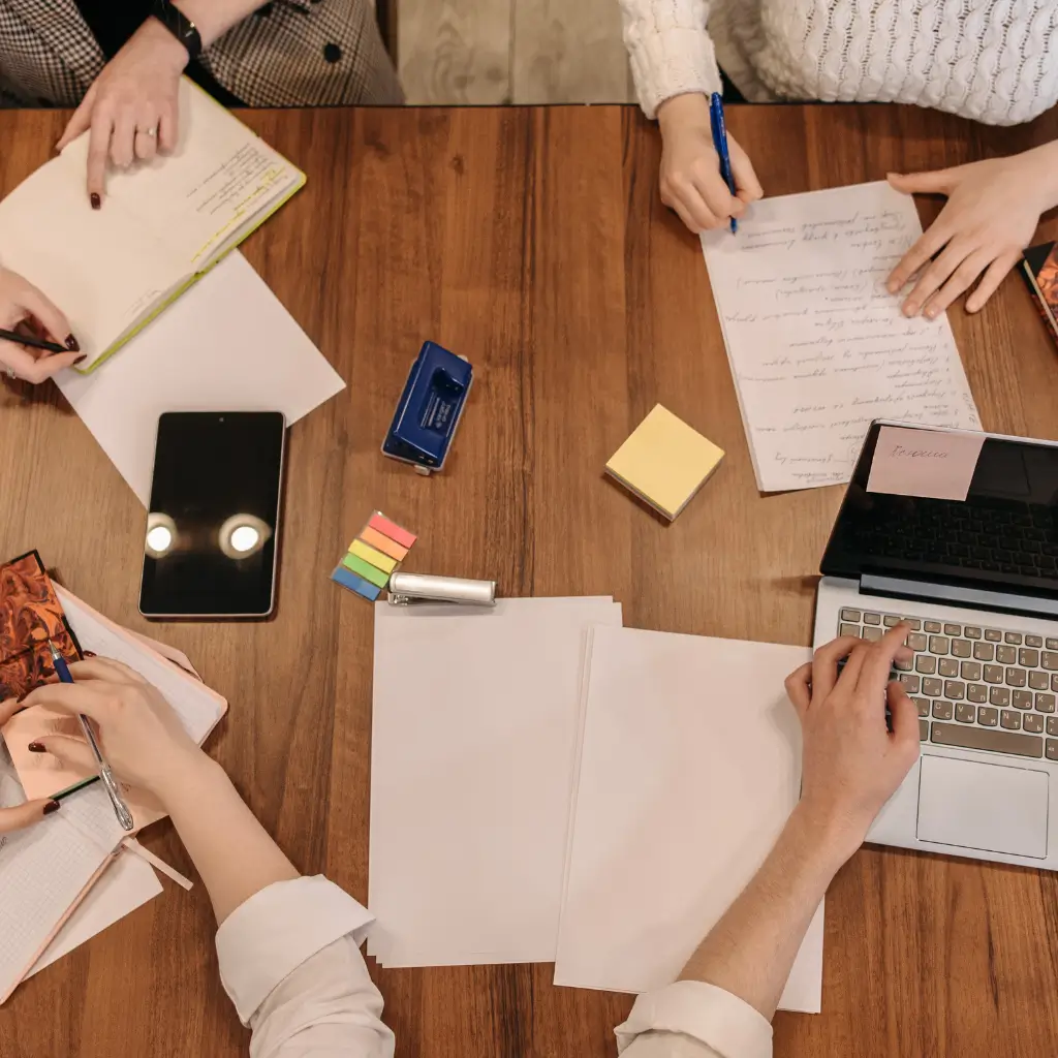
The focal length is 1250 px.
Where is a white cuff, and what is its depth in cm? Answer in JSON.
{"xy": [281, 936], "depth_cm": 95.3}
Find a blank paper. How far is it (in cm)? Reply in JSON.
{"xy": [678, 805], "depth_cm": 101.6}
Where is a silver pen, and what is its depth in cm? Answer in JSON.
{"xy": [96, 751], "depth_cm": 101.9}
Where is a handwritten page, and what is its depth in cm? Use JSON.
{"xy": [829, 332], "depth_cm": 111.1}
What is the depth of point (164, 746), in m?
1.002
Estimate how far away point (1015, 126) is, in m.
1.173
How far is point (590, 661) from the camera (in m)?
1.045
